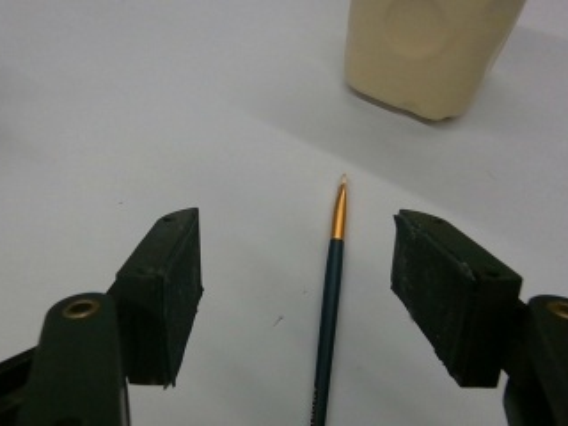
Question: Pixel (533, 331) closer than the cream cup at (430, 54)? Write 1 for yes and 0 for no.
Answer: 1

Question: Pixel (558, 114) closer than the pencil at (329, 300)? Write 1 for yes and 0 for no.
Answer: 0

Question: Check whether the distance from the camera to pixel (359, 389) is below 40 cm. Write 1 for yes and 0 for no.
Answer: 1

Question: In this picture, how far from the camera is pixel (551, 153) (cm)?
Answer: Maybe 23.0 cm.

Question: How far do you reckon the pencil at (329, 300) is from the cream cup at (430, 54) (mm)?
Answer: I'd say 137 mm.

